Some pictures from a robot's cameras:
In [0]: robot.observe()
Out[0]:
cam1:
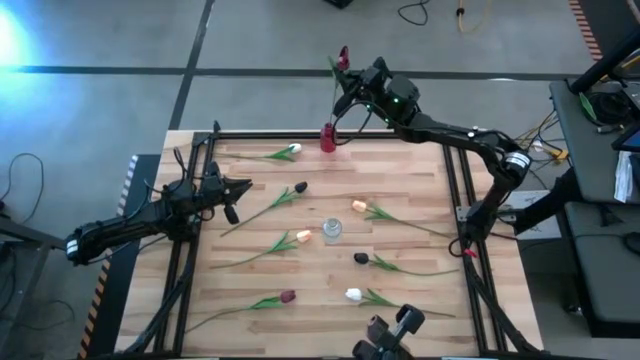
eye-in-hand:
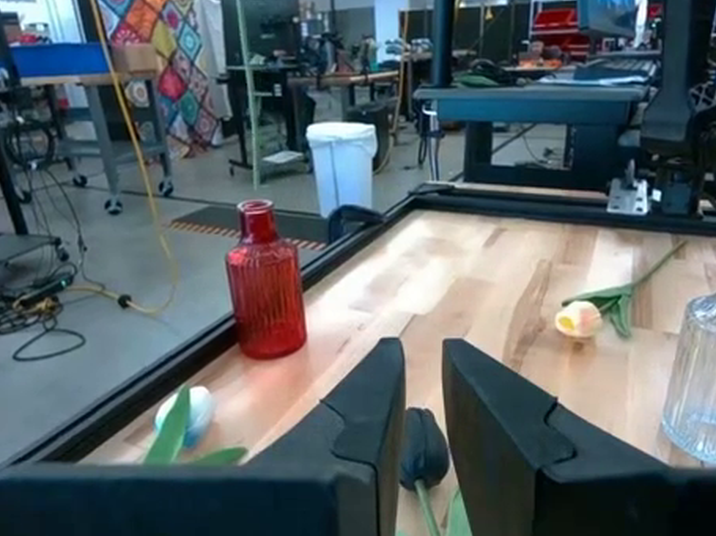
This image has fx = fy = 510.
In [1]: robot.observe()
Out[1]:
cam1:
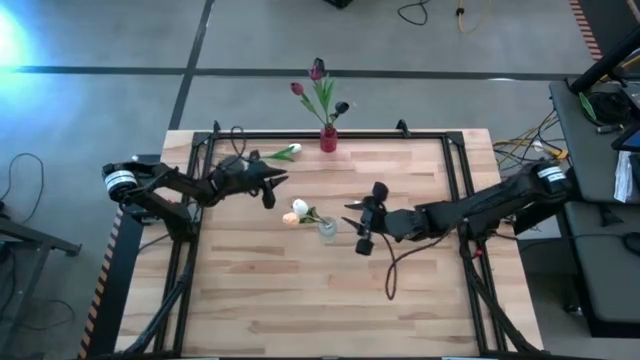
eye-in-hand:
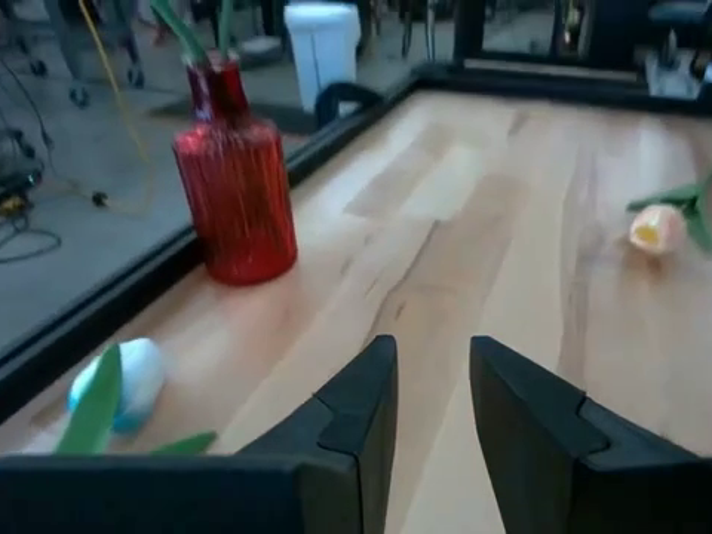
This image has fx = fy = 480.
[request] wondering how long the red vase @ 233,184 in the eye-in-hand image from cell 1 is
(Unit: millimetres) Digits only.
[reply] 118
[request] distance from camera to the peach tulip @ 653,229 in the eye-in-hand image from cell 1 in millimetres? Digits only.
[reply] 296
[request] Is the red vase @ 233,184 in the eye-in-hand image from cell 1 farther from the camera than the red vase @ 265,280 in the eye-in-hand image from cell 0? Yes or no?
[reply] No
